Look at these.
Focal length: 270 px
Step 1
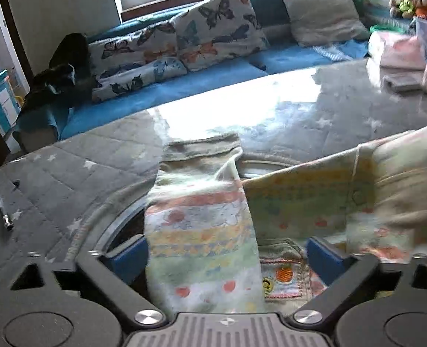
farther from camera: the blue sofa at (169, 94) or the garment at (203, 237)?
the blue sofa

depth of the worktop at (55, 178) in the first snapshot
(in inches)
14.5 inches

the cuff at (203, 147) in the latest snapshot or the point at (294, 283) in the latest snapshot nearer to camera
the point at (294, 283) in the latest snapshot

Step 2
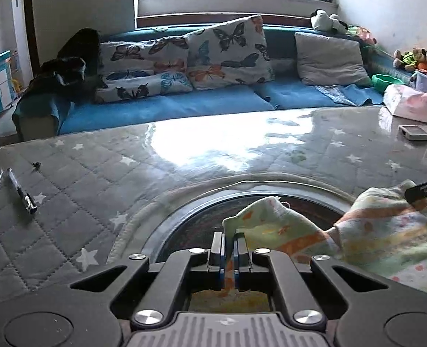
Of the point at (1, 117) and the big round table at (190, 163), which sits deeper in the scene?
the point at (1, 117)

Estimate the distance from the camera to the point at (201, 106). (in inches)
54.6 inches

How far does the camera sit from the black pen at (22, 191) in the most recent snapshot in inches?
12.0 inches

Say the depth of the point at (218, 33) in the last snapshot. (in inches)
64.5 inches

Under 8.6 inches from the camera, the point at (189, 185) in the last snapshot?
no

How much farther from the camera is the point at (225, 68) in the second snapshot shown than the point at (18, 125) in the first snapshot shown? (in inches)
23.2 inches

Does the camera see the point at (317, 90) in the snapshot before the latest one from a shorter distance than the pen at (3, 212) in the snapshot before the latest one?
no

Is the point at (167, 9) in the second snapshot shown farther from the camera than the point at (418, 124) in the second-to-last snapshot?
yes

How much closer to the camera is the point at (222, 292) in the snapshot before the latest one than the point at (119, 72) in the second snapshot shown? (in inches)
54.6 inches

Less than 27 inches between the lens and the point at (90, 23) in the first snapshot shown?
no

